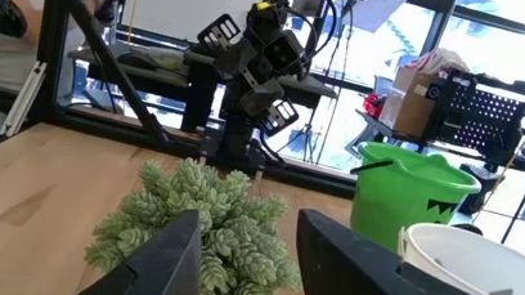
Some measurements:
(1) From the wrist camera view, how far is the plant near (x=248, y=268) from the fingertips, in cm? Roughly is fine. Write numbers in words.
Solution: Seventeen centimetres
